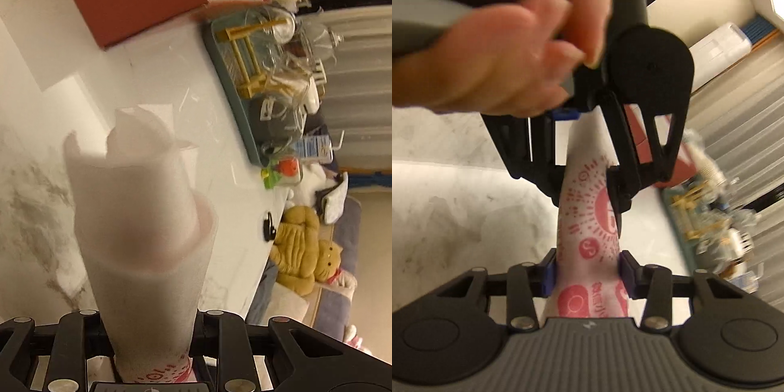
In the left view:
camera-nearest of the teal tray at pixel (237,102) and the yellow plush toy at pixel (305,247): teal tray
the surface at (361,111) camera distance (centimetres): 201.1
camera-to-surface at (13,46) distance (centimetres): 15.0
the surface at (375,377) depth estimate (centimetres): 5.5
